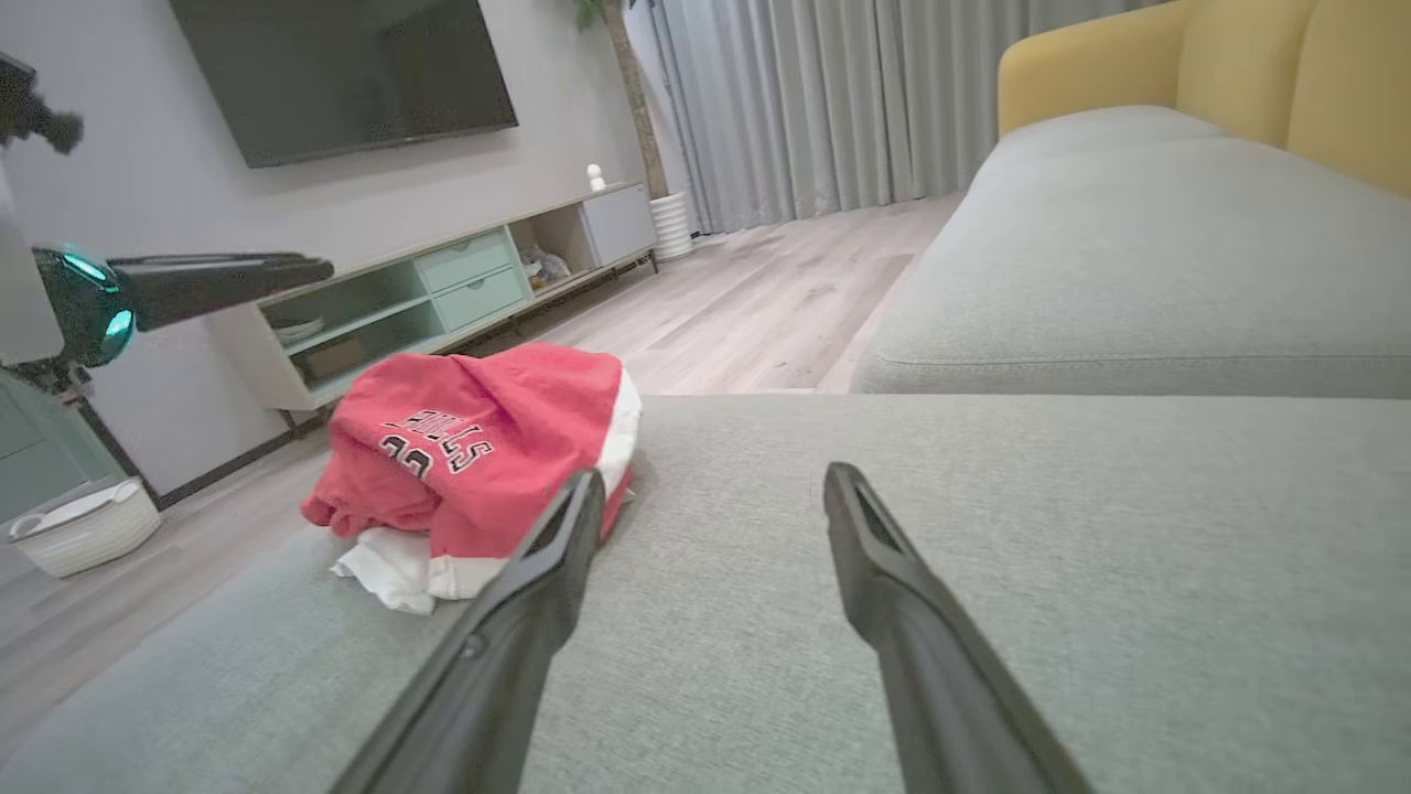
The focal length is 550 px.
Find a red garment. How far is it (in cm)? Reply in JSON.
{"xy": [463, 433], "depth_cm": 27.6}
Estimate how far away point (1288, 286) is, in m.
0.408
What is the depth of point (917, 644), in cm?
7.0
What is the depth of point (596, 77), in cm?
307.2
